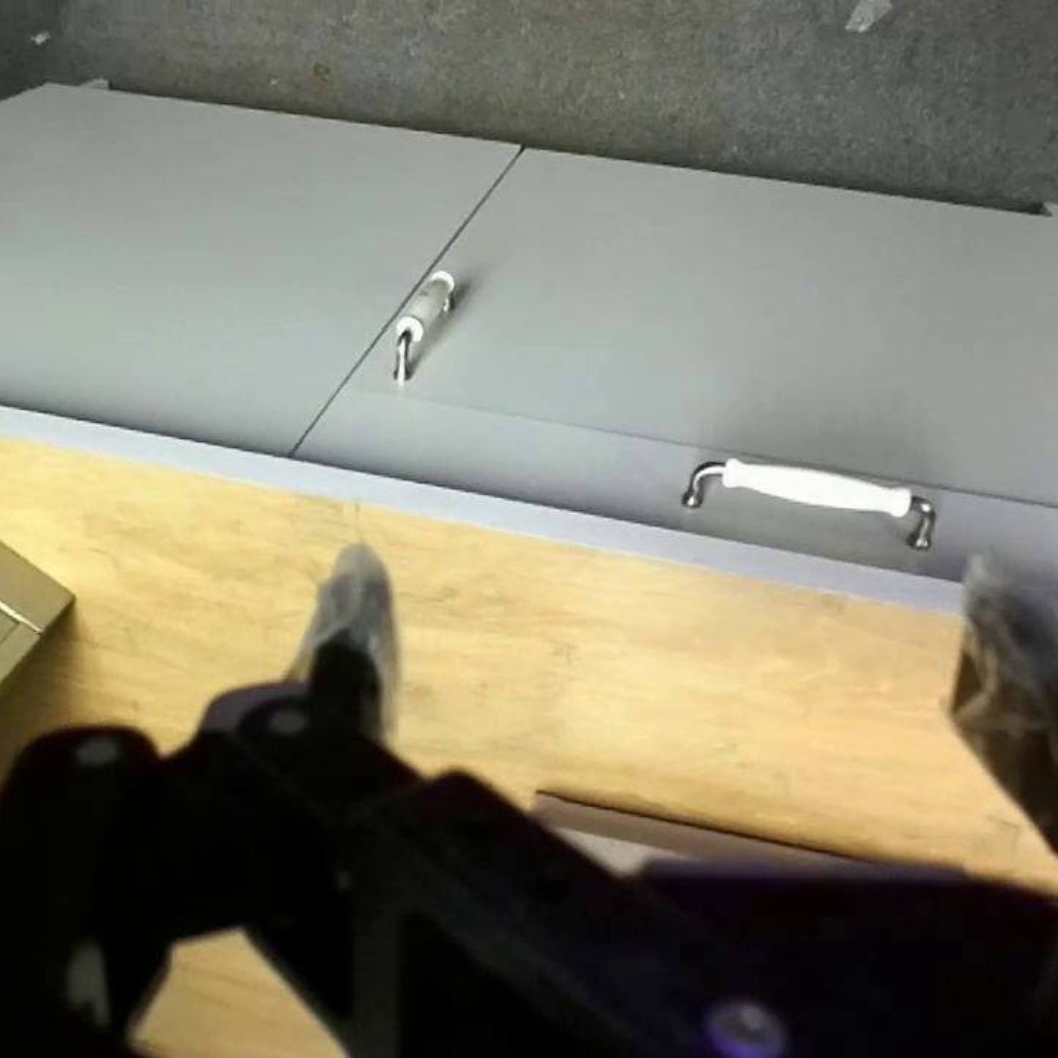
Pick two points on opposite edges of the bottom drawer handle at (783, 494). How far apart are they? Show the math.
Physical size ≈ 12.9 cm
Endpoints: (690, 477), (934, 522)
Size in the image = sqrt((934 - 690)^2 + (522 - 477)^2) = 248 px
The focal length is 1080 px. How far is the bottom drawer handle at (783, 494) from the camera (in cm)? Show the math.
Distance = focal length * physical size / size in the image = 1080 * 12.9 / 248 = 56.2 cm
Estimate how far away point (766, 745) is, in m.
0.571
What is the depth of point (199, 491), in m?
0.564
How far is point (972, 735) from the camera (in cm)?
15.7
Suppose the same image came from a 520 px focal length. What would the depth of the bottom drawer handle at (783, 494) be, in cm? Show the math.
Distance = focal length * physical size / size in the image = 520 * 12.9 / 248 = 27.0 cm
